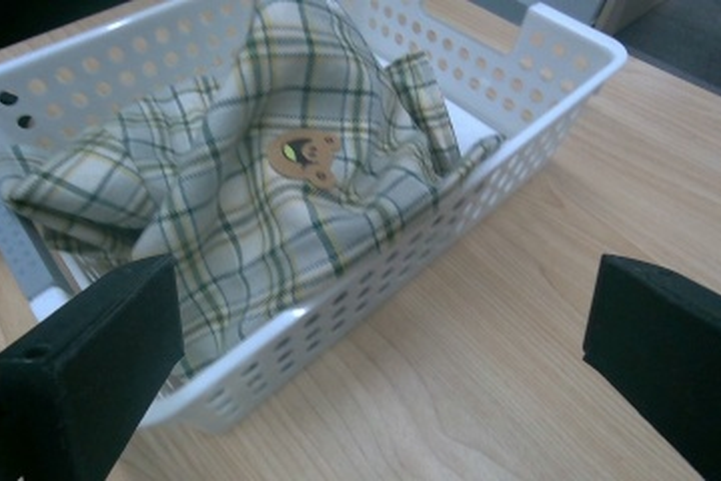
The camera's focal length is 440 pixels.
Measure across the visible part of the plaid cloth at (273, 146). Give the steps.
Actual size ~ 18.4 cm
Edge pixels: (108, 255), (416, 52)
Apparent size = sqrt((416 - 108)**2 + (255 - 52)**2) = 369 px
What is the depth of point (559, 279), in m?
0.245
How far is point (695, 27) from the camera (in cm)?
147.4
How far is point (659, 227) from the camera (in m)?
0.266
